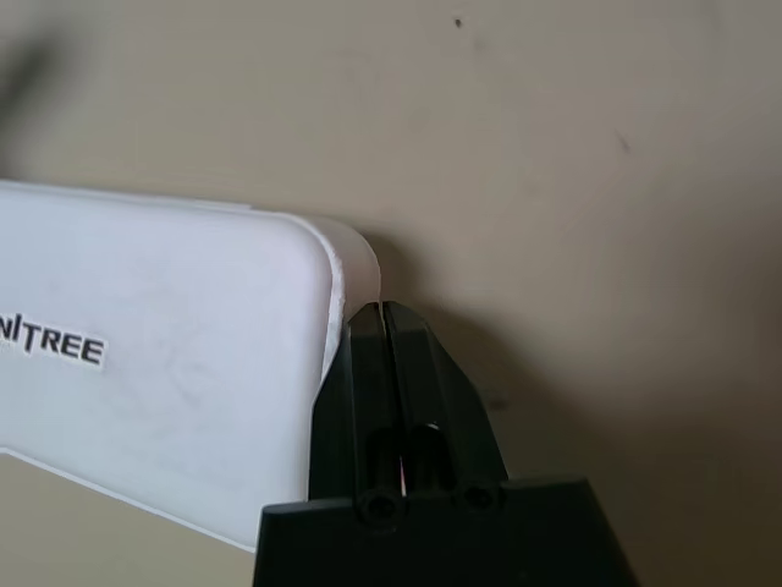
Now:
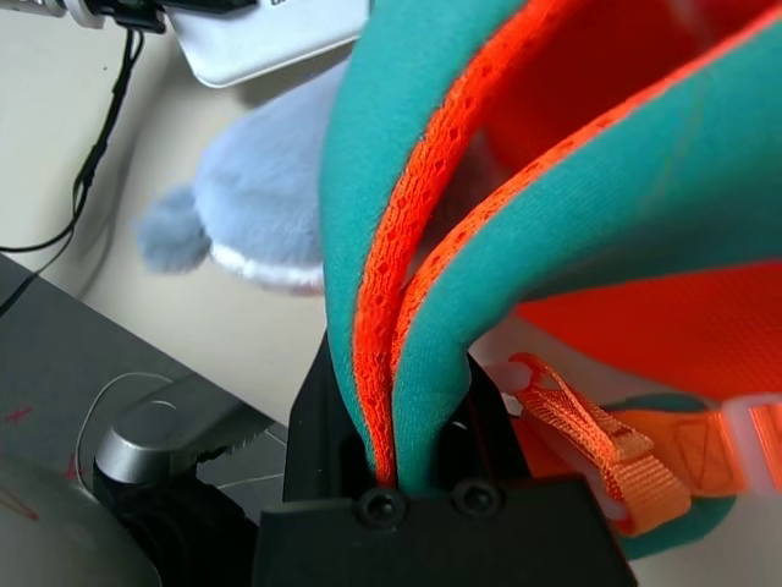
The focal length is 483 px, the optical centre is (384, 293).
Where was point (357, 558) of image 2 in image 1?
on the gripper
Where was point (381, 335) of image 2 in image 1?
moved
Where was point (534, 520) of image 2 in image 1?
on the gripper
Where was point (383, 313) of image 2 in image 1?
moved
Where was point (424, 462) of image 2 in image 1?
moved
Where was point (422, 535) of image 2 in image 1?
on the gripper
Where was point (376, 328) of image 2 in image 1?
moved
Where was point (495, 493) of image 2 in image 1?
on the gripper
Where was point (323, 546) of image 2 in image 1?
on the gripper
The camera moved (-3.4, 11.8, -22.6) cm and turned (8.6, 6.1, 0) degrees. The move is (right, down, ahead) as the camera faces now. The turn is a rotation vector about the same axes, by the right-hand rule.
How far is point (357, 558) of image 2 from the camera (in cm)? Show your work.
Same point in image 1: it moves with the camera, so can't triangulate
Depth by eye: about 6.1 cm
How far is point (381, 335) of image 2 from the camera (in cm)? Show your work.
Same point in image 1: it moved, so can't triangulate
Depth by eye: about 7.4 cm
